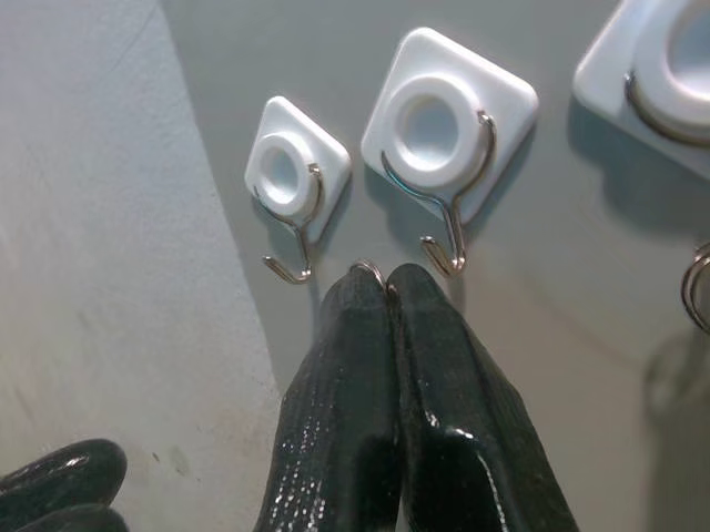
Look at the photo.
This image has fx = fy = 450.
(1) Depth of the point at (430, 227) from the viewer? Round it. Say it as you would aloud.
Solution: Five inches
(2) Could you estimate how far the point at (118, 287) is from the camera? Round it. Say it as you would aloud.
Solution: Twelve inches
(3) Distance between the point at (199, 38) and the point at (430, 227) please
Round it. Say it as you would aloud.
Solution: Five inches
